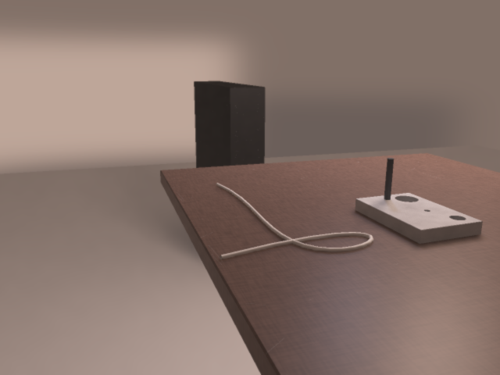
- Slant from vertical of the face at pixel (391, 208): 90 degrees
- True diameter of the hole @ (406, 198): 37 mm
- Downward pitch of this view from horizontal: 15 degrees
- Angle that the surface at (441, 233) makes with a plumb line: 0 degrees
